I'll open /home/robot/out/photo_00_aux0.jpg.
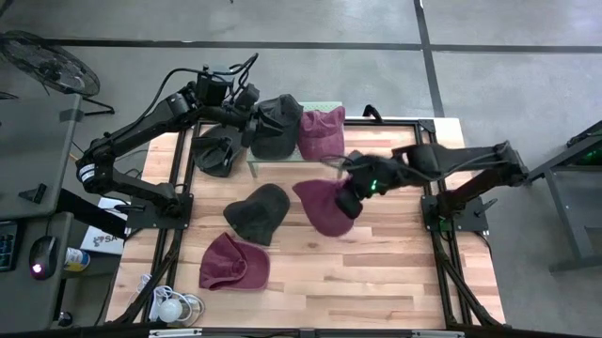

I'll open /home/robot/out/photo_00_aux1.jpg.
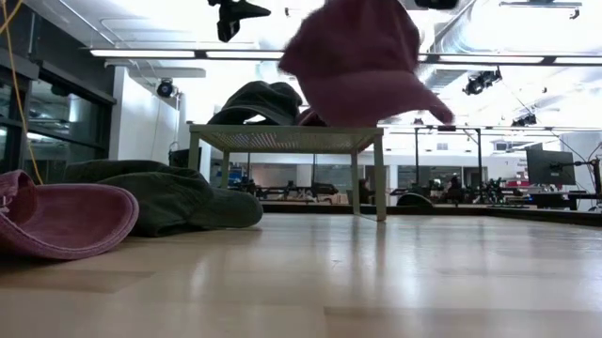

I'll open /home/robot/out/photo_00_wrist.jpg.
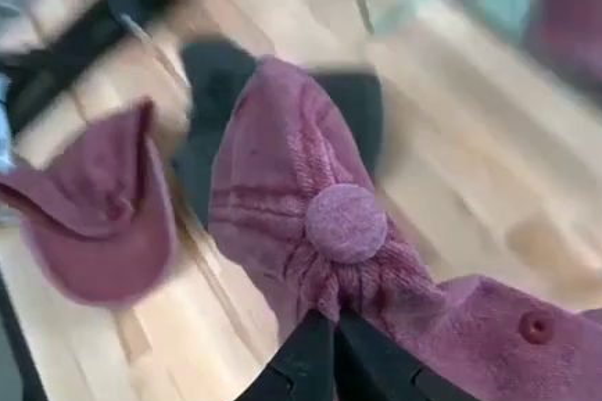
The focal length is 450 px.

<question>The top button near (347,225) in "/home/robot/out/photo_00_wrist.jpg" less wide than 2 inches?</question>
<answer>yes</answer>
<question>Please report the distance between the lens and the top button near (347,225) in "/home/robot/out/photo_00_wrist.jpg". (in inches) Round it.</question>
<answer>4</answer>
